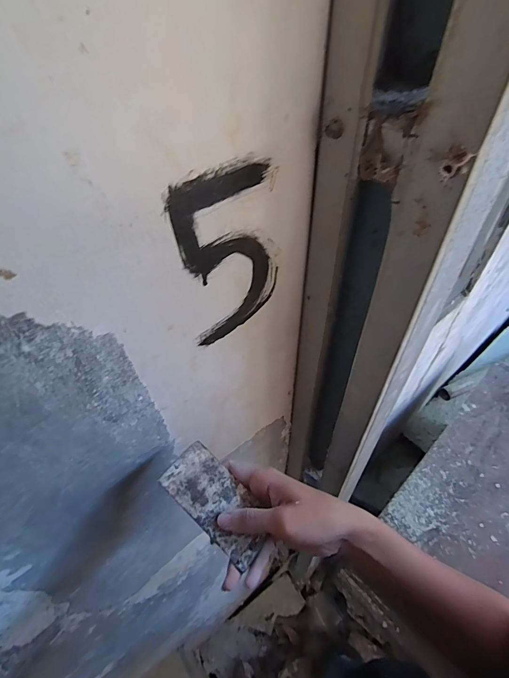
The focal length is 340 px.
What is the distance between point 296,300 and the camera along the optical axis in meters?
0.35

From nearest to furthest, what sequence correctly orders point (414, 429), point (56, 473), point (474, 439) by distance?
1. point (56, 473)
2. point (474, 439)
3. point (414, 429)

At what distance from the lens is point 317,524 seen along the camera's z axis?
0.28 meters

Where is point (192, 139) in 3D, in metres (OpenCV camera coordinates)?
(-0.034, -0.109, 0.185)

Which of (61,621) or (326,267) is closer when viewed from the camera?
(326,267)

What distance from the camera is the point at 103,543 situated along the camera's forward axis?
0.36m

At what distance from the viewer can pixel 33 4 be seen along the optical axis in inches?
4.74

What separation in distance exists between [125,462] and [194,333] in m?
0.14

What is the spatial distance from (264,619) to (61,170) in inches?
58.42

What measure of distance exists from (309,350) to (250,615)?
1262 mm

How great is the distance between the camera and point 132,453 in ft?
1.00

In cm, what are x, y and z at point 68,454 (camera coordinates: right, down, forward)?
(-14.0, 8.7, 25.6)

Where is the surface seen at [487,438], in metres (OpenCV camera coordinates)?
(0.714, 0.307, 1.046)

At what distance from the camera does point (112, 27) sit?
0.454 feet

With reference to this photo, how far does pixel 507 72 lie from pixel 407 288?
0.13 meters

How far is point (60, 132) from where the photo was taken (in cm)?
14.5

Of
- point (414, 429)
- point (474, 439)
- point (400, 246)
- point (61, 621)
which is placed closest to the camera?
point (400, 246)

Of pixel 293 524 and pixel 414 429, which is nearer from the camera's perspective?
pixel 293 524

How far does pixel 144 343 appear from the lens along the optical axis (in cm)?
24.1

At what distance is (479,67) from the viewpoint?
158mm

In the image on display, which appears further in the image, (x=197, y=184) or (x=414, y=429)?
(x=414, y=429)

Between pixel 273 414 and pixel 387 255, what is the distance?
0.953 ft

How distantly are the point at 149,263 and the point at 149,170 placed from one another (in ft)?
0.17
